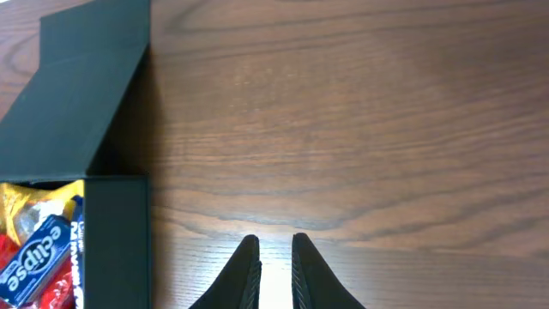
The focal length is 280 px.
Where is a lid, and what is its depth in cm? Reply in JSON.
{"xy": [94, 35], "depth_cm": 36.8}
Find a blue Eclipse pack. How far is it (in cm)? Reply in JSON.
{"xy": [27, 274], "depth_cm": 26.0}
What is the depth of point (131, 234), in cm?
30.0
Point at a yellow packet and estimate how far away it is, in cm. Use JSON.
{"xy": [31, 204], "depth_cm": 30.7}
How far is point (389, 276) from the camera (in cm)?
24.0
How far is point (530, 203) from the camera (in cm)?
21.1
